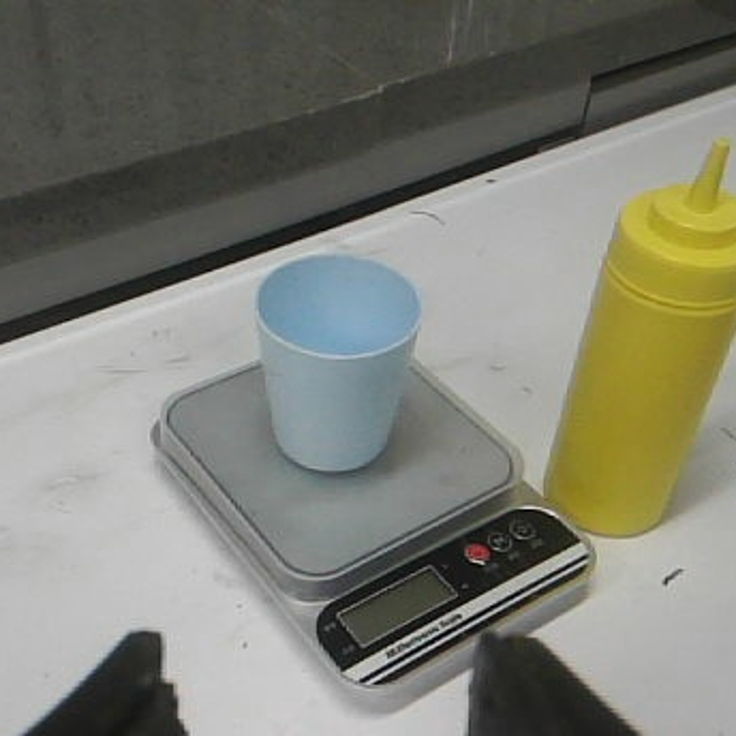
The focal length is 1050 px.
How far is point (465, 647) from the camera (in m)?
0.457
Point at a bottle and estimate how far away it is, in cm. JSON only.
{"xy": [675, 283], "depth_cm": 42.6}
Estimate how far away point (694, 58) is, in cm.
87.4
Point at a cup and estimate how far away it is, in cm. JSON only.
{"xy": [339, 315], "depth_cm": 50.1}
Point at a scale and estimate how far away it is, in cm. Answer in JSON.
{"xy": [418, 550], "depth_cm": 49.1}
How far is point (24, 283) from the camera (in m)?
0.616
